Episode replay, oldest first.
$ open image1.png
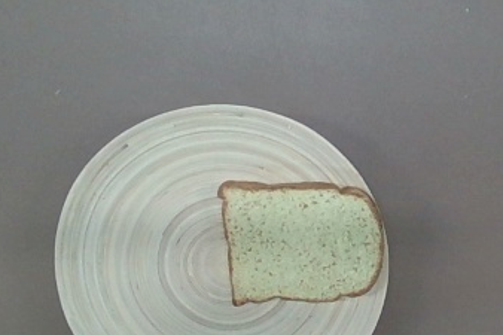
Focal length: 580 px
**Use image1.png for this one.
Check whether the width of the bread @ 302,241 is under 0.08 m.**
No

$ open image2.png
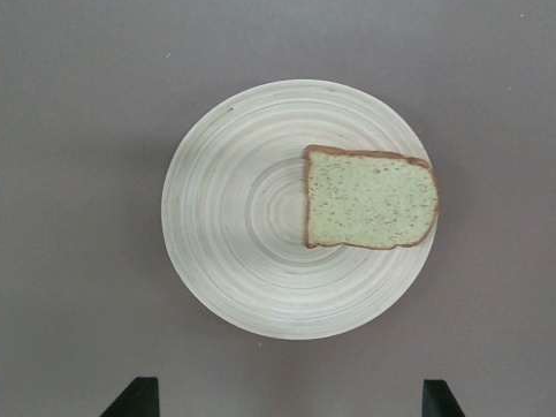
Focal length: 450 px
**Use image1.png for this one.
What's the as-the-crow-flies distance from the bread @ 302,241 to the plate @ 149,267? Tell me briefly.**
Just about 0.150 m.

